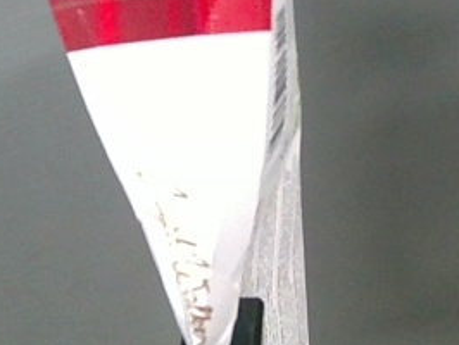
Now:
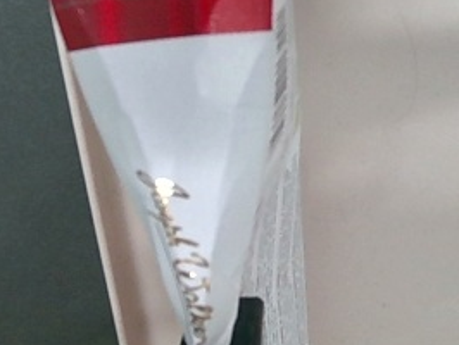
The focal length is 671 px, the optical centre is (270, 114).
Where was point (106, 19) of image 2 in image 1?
moved
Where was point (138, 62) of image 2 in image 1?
moved
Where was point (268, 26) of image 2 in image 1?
moved
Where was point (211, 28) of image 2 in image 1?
moved
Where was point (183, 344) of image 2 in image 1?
on the gripper
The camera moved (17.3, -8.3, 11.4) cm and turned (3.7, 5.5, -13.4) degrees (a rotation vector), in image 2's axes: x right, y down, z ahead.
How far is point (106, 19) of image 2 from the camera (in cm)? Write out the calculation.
Match in image 1: it moved, so can't triangulate
Depth by eye ≈ 12.1 cm
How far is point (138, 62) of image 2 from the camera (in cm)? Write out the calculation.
Match in image 1: it moved, so can't triangulate
Depth by eye ≈ 12.1 cm
